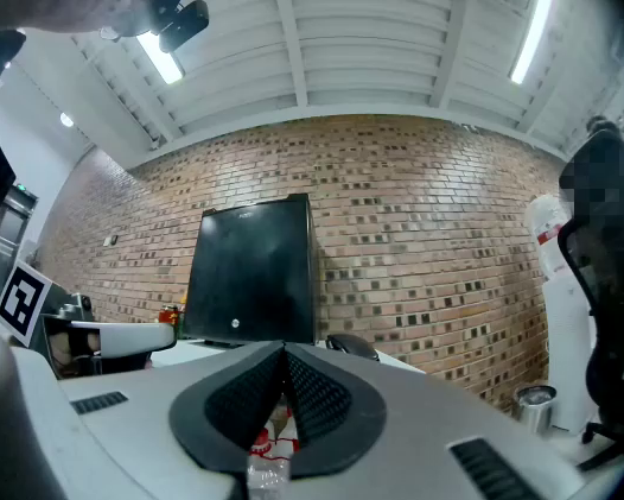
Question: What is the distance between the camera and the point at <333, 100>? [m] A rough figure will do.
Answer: 1.5 meters

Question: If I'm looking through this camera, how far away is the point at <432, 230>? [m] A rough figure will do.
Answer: 0.9 meters

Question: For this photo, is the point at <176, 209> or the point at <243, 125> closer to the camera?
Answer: the point at <176, 209>

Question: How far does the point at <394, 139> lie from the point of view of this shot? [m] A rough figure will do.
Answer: 1.2 meters

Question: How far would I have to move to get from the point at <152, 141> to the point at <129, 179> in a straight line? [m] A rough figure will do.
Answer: 0.6 meters

